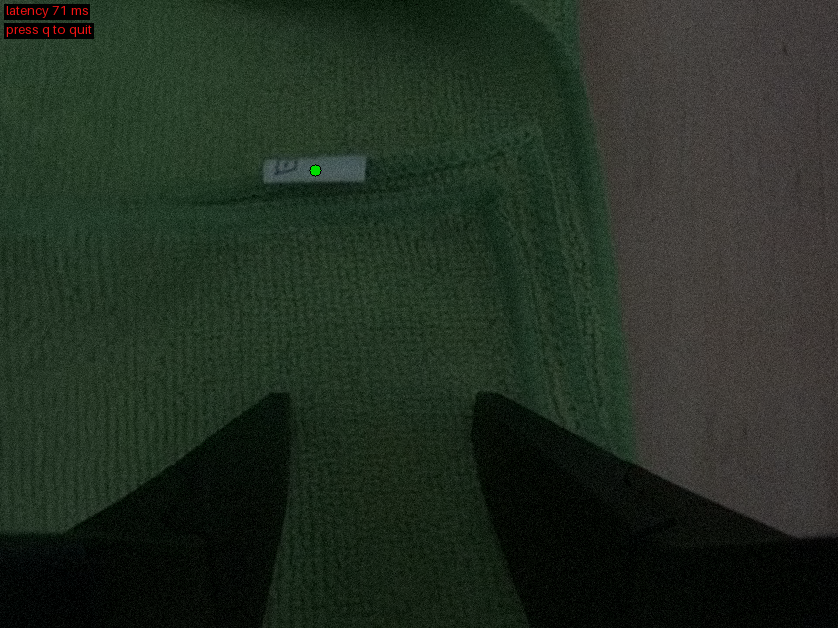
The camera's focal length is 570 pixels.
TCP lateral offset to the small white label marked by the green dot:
1.6 cm left.
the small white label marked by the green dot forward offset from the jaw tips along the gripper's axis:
2.6 cm.
